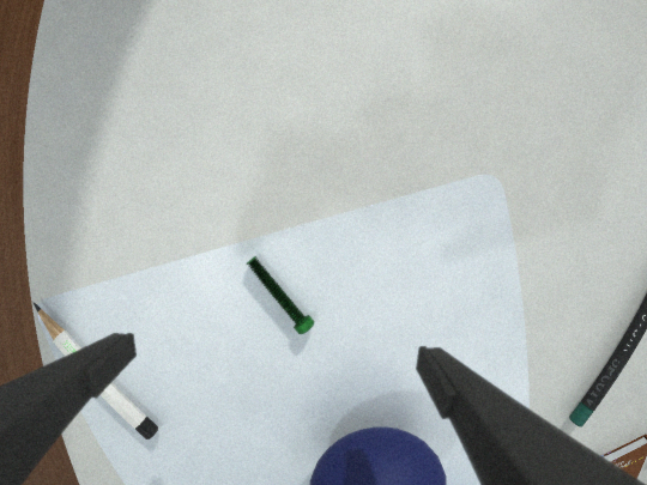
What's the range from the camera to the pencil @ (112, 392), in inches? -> Around 6.9 inches
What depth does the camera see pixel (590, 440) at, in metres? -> Around 0.194 metres
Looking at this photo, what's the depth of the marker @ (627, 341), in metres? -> Around 0.172 metres
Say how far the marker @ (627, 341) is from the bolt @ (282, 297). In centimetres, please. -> Around 20.6 centimetres
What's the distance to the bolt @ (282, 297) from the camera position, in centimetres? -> Around 16.7 centimetres
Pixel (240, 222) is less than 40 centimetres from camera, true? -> Yes
